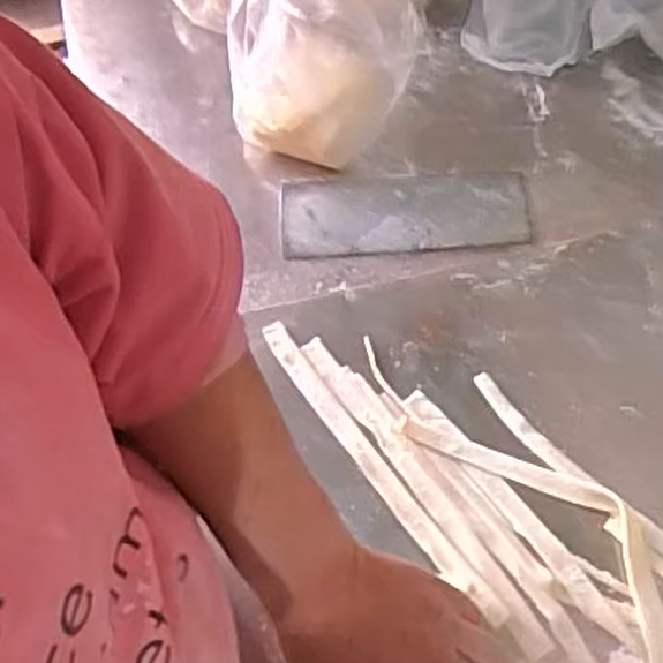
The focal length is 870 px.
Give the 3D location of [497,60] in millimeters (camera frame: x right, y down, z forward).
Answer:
(150, -244, 765)

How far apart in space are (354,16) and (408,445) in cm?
30.8

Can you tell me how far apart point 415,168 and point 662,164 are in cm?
20.6

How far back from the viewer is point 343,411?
1.910ft

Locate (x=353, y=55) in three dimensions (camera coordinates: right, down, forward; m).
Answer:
(0.016, -0.200, 0.620)

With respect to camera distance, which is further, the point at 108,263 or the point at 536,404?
the point at 536,404

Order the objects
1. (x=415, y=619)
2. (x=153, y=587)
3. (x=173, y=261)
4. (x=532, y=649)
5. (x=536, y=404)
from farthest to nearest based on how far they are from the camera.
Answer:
(x=536, y=404) > (x=532, y=649) > (x=415, y=619) > (x=173, y=261) > (x=153, y=587)

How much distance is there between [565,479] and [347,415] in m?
0.146

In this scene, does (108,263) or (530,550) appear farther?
(530,550)

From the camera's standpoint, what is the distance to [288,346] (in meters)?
0.607

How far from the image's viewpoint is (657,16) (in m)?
0.753

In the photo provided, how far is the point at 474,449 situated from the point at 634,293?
172 millimetres

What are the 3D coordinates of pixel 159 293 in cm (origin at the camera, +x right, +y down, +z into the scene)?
(-7.3, -1.6, 37.4)

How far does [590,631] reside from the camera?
50.5 centimetres

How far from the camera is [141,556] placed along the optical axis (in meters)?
0.307

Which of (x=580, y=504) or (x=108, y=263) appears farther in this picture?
(x=580, y=504)

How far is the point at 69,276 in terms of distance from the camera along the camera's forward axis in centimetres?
31.4

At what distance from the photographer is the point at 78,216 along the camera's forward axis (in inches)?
12.17

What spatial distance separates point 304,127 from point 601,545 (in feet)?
1.221

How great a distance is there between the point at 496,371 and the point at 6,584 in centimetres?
41.8

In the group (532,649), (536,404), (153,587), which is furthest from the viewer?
(536,404)

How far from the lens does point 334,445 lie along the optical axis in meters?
0.573

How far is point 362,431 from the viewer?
57.5 cm
